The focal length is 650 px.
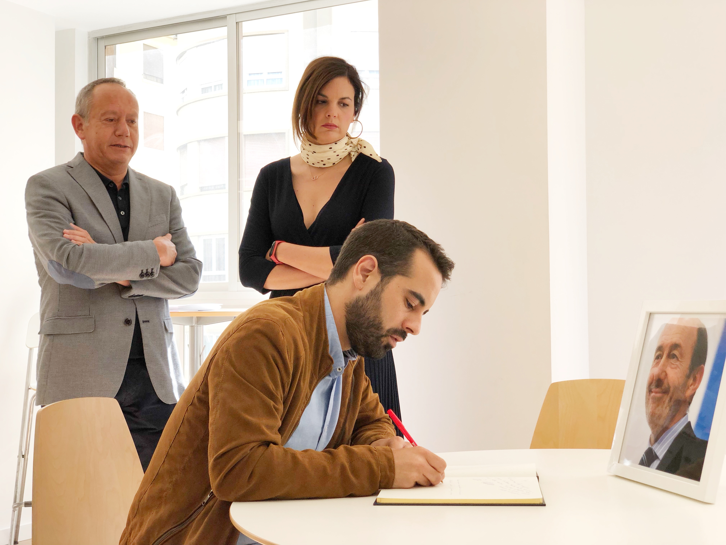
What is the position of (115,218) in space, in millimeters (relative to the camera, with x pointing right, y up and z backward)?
(-827, 179, -2166)

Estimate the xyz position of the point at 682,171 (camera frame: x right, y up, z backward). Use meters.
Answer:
(1.38, 0.44, -2.79)

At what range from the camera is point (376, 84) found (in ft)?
13.3

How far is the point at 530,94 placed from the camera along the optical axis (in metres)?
2.39

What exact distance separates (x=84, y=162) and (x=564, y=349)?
188cm

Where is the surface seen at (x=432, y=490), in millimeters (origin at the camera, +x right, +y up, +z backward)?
(109, -343, -1021)

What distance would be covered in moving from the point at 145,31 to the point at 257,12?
942 mm

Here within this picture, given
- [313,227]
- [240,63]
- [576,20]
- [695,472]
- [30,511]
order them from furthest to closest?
[240,63]
[30,511]
[576,20]
[313,227]
[695,472]

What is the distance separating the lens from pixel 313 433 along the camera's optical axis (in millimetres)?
1207

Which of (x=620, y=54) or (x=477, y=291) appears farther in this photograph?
(x=620, y=54)

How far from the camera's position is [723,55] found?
272 cm

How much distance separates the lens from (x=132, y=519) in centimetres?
110

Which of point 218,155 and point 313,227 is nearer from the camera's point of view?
point 313,227

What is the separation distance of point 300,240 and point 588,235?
159 centimetres

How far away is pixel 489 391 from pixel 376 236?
55.0 inches

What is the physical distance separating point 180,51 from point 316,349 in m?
3.99

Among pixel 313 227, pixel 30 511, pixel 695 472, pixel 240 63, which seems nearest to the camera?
pixel 695 472

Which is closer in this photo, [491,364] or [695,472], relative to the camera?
[695,472]

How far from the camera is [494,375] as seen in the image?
244 centimetres

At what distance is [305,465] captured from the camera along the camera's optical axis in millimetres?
997

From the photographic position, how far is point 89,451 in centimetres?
135

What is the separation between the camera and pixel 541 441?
1837 millimetres

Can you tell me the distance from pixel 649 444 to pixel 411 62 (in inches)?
76.0
